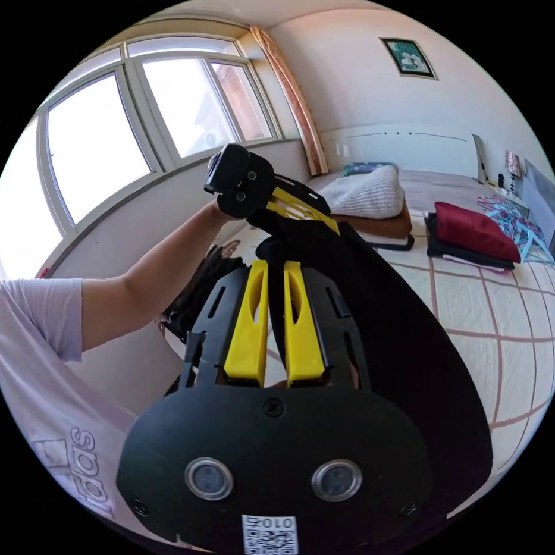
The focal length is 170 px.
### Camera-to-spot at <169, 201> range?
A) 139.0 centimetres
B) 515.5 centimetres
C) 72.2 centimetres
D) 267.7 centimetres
C)

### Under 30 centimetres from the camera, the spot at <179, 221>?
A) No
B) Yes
A)

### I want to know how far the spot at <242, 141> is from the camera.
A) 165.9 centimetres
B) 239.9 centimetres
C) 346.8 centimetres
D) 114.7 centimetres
D)

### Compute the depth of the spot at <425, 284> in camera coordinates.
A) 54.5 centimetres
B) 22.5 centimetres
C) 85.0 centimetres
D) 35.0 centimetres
D)

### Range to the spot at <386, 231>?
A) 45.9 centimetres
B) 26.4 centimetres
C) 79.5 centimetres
A)

